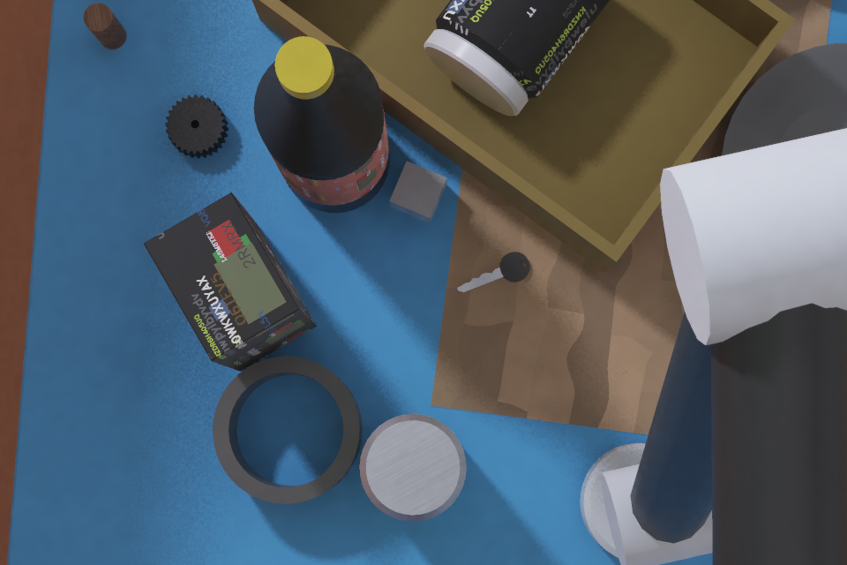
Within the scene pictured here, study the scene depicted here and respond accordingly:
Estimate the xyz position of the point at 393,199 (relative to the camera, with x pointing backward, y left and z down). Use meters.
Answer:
(-1.151, 0.020, -0.056)

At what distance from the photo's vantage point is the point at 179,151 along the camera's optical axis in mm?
1182

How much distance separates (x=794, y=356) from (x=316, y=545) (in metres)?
0.656

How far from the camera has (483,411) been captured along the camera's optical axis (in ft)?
3.829

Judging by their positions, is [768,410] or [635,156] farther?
[635,156]

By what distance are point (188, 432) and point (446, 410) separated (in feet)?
0.586

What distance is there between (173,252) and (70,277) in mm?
183

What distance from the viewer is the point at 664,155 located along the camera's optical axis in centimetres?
118.0

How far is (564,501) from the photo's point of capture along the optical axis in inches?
45.75

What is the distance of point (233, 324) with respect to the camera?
1017 mm

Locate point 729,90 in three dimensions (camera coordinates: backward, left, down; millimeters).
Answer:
(-1111, -200, -126)

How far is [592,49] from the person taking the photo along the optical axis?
1.187 meters

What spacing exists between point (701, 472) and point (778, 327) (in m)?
0.273

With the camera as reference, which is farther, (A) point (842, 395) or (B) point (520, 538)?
(B) point (520, 538)

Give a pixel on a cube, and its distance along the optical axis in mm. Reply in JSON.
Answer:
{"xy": [418, 192], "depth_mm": 1152}

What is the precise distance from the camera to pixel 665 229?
59.4 cm

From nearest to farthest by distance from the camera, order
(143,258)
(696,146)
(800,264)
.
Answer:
(800,264), (696,146), (143,258)

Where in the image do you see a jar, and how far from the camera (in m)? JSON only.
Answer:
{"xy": [507, 46], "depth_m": 1.101}

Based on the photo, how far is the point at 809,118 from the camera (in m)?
1.181
